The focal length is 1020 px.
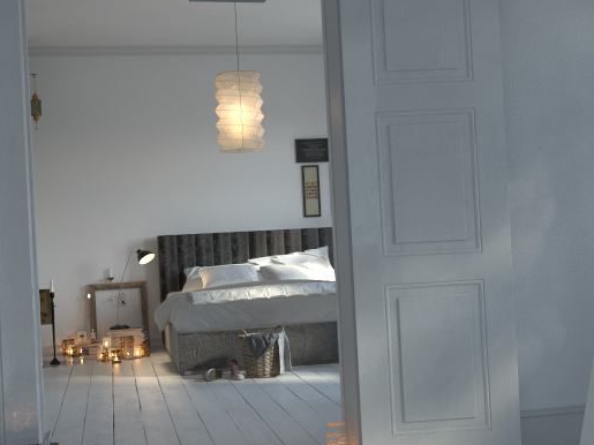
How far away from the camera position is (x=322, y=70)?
32.8 ft

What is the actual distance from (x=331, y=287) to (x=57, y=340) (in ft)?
9.99

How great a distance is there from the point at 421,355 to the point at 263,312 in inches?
137

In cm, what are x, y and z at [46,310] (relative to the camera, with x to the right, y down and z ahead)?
(-219, 77, 910)

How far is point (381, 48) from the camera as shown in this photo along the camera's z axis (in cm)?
424

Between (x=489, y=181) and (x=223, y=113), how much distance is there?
305 cm

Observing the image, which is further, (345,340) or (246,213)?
(246,213)

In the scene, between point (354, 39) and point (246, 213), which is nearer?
point (354, 39)

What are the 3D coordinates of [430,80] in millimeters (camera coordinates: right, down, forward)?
(559, -594, 4238)

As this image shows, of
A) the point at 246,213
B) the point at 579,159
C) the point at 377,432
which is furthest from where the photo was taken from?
the point at 246,213

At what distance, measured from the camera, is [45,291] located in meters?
9.10

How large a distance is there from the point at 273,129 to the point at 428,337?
591 centimetres

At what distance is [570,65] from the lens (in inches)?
177

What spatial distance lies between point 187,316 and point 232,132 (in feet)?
4.90

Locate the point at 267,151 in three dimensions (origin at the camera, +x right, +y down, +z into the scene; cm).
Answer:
(-29, -69, 990)

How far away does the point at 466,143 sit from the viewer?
13.9 ft

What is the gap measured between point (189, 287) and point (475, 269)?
17.0ft

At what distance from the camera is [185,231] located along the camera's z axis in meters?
9.75

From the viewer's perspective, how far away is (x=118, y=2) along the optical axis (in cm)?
784

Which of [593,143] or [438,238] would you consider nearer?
[438,238]

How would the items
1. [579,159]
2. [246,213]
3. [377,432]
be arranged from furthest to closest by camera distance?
1. [246,213]
2. [579,159]
3. [377,432]

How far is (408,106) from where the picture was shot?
423cm

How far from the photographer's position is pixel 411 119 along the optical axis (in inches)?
167
